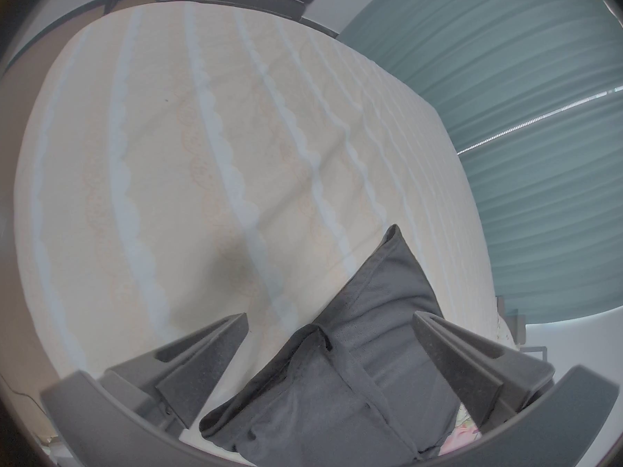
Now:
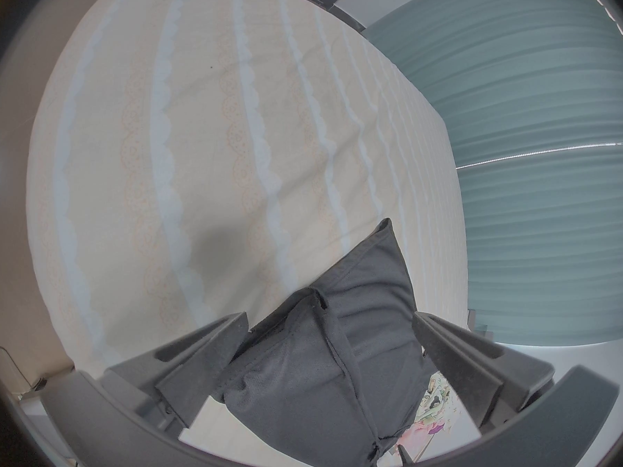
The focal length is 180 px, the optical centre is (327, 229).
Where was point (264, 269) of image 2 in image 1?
[256, 313]
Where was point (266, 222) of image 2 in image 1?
[249, 260]
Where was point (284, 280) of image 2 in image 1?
[283, 320]
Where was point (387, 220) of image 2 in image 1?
[394, 227]
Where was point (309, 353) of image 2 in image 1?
[323, 393]
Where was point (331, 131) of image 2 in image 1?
[312, 141]
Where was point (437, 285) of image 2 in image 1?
[461, 282]
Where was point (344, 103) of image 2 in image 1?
[324, 108]
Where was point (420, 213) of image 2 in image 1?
[429, 210]
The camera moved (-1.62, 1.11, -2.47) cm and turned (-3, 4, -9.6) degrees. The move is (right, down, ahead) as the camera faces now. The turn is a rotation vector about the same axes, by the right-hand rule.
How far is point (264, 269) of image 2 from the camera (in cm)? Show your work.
In image 1: (256, 313)
Lens distortion: too large to triangulate
Depth ≈ 13.8 cm
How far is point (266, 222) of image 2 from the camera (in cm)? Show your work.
In image 1: (249, 260)
Lens distortion: small
Corrected for the turn = (249, 260) rotated by (3, -4, 9.6) degrees = (231, 236)
Parallax in x = 231 - 266 = -35 px
Pixels from centre = 231 - 327 = -96 px
Depth = (focal length × move right - pixels from centre × move ahead) / parallax = (180 × (-1.62) - (-96) × (-2.47)) / (-35) = (-291.6 - 237.12) / (-35) = -528.72 / (-35) = 15.1 cm
